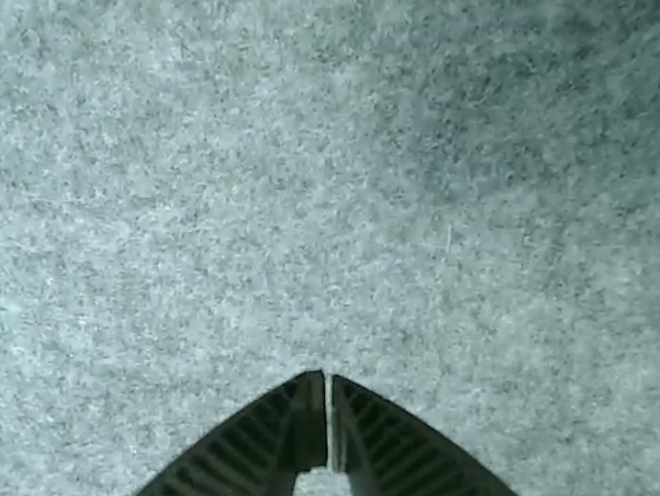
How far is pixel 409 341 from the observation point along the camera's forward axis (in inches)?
7.46

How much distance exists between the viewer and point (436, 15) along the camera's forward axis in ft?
0.534

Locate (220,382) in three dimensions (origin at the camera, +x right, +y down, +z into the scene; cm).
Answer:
(-3.6, 4.4, 20.5)

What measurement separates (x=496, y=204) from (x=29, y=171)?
0.138 metres

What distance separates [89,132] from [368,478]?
136 mm

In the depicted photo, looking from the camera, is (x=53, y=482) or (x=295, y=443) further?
(x=53, y=482)

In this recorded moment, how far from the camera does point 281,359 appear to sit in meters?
0.199

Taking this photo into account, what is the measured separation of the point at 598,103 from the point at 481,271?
0.177 feet

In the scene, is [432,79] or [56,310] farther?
[56,310]

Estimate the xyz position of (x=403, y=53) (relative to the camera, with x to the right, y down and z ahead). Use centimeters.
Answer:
(1.9, -5.1, 16.7)

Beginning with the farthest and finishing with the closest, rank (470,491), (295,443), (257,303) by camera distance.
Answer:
(257,303), (295,443), (470,491)

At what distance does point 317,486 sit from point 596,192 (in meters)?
0.131

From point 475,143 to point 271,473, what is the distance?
0.107 meters

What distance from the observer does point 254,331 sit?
7.78 inches

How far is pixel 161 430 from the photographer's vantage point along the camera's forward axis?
0.704 feet

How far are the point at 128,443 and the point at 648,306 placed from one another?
17.4 cm

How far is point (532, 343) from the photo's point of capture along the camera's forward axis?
0.183 meters

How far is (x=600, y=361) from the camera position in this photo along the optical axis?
18.0 centimetres

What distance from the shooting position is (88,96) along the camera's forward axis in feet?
0.607

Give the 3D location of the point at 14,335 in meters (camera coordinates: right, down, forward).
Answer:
(-0.104, 0.029, 0.213)

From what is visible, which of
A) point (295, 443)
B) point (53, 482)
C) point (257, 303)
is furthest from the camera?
point (53, 482)

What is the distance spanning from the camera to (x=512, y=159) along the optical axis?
0.169 meters

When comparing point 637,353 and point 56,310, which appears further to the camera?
point 56,310
